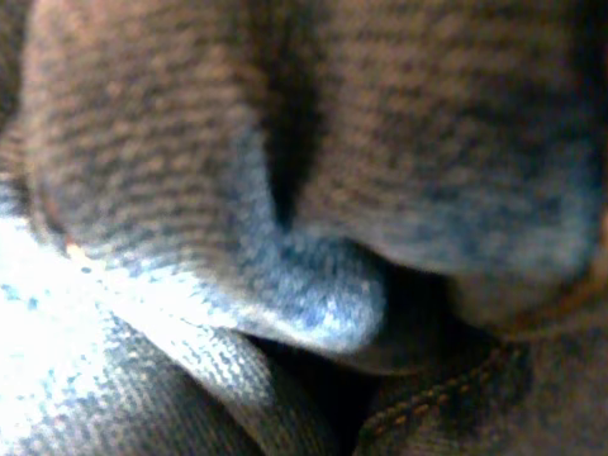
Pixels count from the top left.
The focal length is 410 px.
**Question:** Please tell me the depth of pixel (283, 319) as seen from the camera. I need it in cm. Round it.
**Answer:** It's roughly 7 cm from the lens.

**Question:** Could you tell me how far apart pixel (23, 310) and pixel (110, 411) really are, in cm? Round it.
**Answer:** 3 cm or so.

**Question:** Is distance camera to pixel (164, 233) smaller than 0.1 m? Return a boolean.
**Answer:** True

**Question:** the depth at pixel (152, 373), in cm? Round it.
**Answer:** I'd estimate 9 cm.

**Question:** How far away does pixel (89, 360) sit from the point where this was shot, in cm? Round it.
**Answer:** 9 cm from the camera.

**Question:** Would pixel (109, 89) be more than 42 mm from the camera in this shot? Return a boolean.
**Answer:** True

